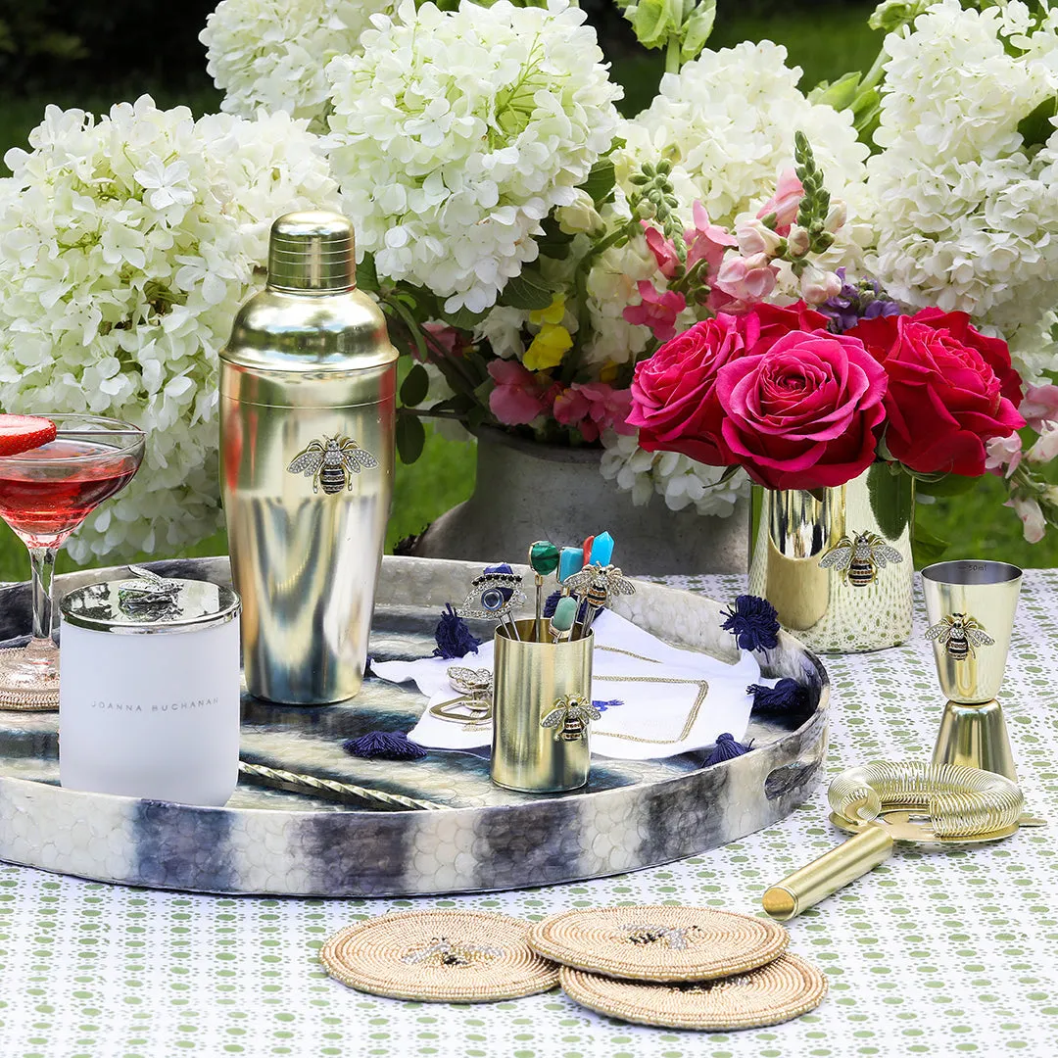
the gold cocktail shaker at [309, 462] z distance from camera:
1.402 metres
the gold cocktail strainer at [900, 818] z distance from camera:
1.327 metres
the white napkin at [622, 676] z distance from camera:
1.502 metres
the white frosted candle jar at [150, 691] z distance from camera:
1.237 metres
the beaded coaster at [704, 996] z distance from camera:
1.152 metres
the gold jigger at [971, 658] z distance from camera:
1.340 metres
